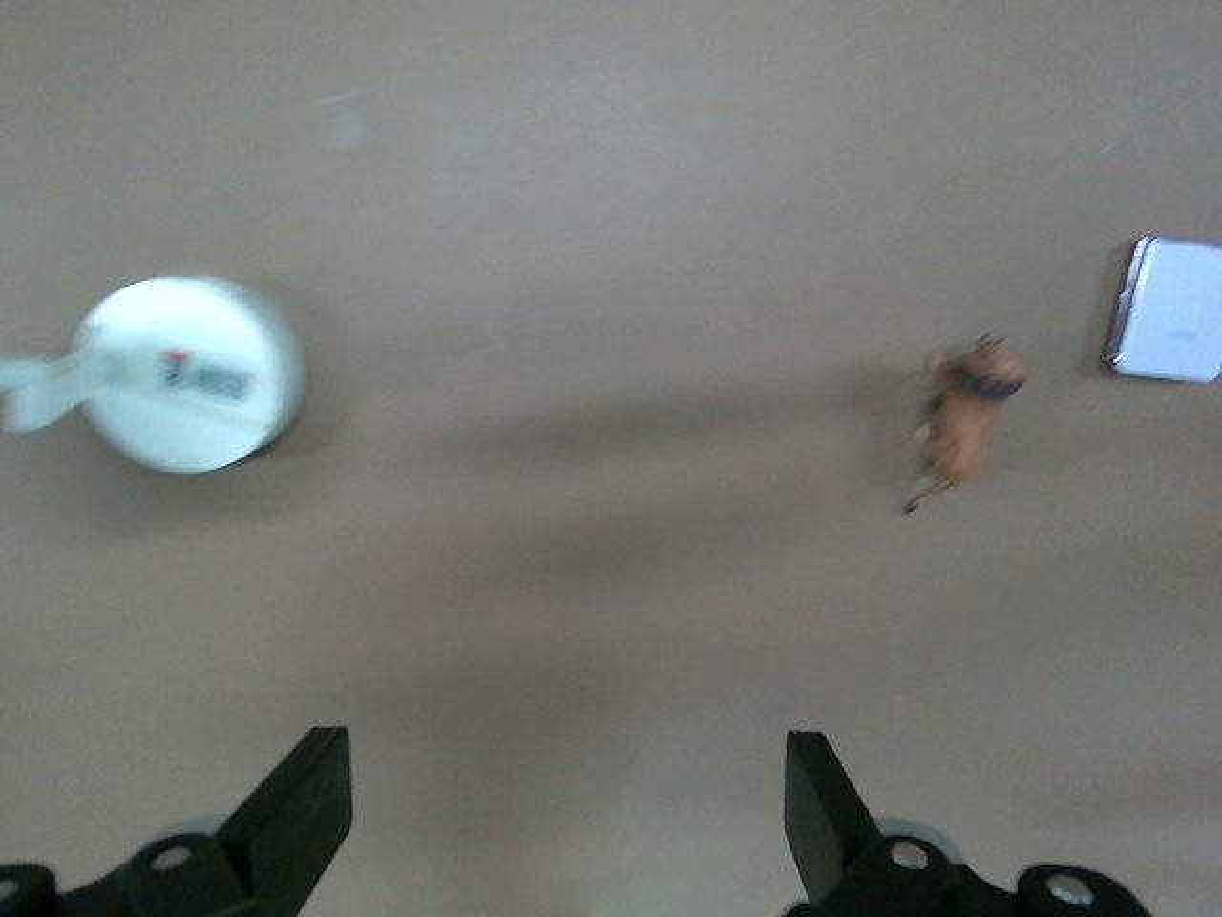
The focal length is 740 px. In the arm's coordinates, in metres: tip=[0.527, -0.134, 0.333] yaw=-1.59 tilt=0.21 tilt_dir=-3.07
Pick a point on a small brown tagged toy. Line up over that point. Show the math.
Small brown tagged toy: at (978, 383)
Where the gripper would land: (590, 411)
Error right in the image: about 0.245 m
Error up in the image: about 0.019 m
Image right, in the arm's axes = (cos(yaw), sin(yaw)) = (cos(-1.59), sin(-1.59)) = (-0.019, -1.000)
Image up, in the arm's axes = (-sin(yaw), cos(yaw)) = (1.000, -0.019)
Move = error right * image right + error up * image up = 0.245 * (-0.019, -1.000) + 0.019 * (1.000, -0.019) = (0.014, -0.245) m
Target = tip + move = (0.527, -0.134) + (0.014, -0.245) = (0.541, -0.379) m
Length of the move = sqrt(0.014^2 + (-0.245)^2) = 0.245 m
Lined up already (within 0.02 m)? 0.245 >= 0.02, so no
